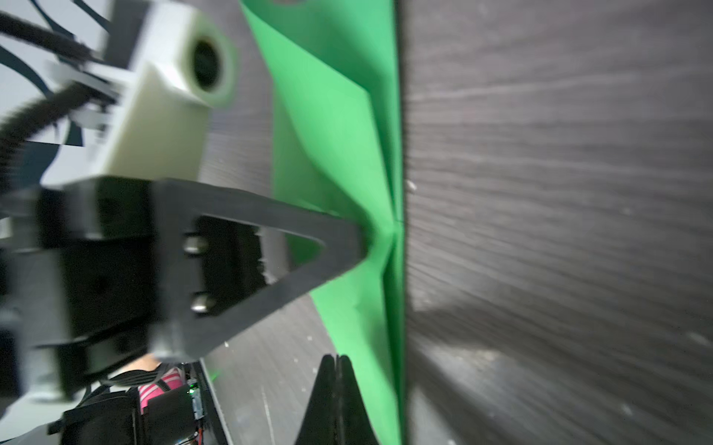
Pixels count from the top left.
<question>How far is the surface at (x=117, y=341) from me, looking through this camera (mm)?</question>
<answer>91</answer>
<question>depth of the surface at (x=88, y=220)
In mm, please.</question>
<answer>78</answer>
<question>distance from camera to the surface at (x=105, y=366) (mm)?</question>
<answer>89</answer>
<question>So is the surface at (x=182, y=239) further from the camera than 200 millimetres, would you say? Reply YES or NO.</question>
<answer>NO.</answer>
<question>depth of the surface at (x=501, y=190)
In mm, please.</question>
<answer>66</answer>
